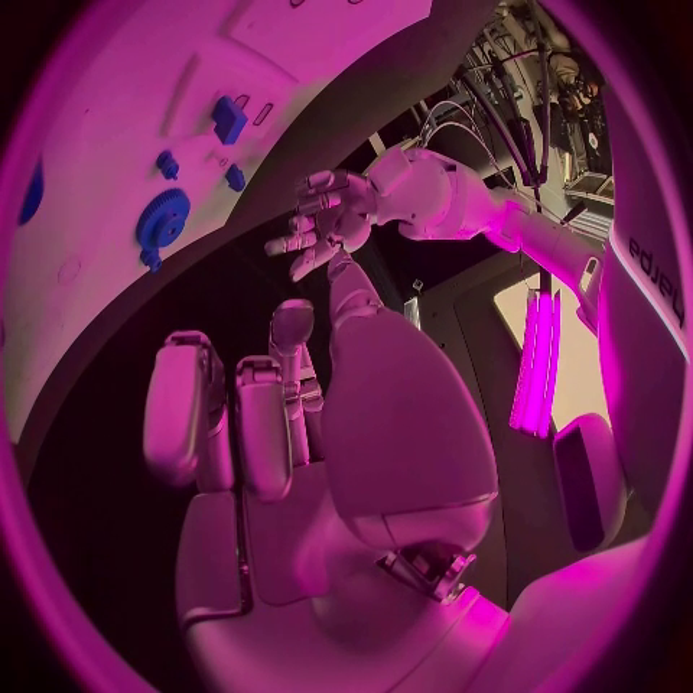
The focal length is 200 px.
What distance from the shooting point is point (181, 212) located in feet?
0.439

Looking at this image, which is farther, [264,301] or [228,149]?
[264,301]

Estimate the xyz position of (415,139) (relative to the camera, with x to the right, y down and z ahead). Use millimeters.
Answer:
(485, -1099, 955)

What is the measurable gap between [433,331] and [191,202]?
8.436 feet

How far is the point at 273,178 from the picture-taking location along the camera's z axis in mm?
295

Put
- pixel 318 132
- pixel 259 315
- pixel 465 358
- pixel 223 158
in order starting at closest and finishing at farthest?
pixel 223 158 < pixel 318 132 < pixel 259 315 < pixel 465 358

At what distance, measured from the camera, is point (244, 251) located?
2.004 feet

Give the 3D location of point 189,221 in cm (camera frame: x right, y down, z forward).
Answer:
(-19.3, -12.7, 18.3)

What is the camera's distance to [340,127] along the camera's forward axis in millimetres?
278

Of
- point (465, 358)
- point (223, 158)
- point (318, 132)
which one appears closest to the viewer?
point (223, 158)

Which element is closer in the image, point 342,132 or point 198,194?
point 198,194

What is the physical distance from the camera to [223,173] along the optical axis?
6.59 inches

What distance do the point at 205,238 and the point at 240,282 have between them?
31.5 cm

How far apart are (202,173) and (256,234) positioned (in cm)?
60.2

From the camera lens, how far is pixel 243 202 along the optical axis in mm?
284

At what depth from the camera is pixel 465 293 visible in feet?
7.647

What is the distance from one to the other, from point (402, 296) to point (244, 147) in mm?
3021

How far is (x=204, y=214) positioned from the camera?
0.201m

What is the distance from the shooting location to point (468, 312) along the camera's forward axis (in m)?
2.158

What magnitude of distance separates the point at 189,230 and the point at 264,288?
48.3 cm

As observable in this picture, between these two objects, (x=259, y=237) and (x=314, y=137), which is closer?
(x=314, y=137)

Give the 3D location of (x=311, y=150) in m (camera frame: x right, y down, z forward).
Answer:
(-0.059, -0.299, 0.297)

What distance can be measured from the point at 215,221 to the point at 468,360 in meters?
2.228
